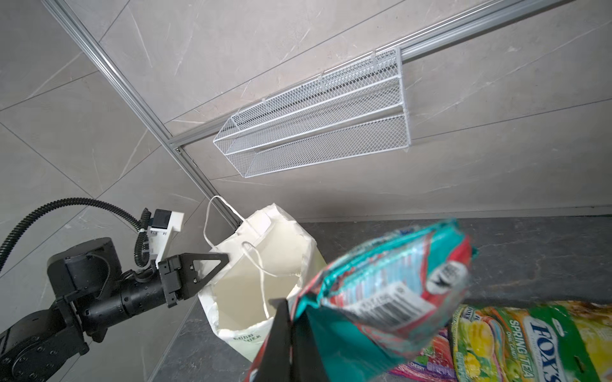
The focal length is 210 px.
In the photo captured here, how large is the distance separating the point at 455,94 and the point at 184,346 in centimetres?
92.3

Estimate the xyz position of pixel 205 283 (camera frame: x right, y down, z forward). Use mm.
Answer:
(-147, 147, 364)

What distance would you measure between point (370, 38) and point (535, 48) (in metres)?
0.252

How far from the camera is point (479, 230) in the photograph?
512mm

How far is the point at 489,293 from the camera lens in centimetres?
42.5

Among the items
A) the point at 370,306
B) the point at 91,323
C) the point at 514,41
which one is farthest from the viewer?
the point at 514,41

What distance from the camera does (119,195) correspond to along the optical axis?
0.666 metres

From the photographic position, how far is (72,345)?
269mm

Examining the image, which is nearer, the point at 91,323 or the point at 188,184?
the point at 91,323

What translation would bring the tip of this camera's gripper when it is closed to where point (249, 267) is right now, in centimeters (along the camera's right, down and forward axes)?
(-8.4, 9.1, 33.0)

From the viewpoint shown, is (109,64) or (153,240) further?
(109,64)

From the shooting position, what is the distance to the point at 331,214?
0.764 m

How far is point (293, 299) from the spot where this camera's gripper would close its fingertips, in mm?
12

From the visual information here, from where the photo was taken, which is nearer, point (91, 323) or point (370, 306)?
point (370, 306)

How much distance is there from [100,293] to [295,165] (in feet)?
1.306

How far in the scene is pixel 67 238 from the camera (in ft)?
1.847

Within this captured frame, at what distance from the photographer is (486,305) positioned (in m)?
0.414

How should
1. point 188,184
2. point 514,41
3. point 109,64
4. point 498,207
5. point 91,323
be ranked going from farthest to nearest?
point 188,184 > point 109,64 > point 498,207 > point 514,41 > point 91,323

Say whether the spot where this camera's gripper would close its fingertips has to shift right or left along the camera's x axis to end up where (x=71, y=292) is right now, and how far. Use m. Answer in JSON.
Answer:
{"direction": "left", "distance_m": 0.285}

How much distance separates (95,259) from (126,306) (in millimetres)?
77

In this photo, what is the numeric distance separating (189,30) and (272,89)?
0.759 ft

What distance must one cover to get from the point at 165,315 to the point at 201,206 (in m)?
0.385

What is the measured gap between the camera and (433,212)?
59.8 cm

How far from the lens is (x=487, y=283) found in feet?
1.434

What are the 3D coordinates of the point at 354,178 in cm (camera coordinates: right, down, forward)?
(18.2, -3.5, 63.2)

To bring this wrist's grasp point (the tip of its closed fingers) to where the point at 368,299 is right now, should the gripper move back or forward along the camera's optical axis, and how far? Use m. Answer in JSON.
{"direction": "back", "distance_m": 0.018}

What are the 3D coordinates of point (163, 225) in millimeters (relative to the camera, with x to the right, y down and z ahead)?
(-213, 54, 355)
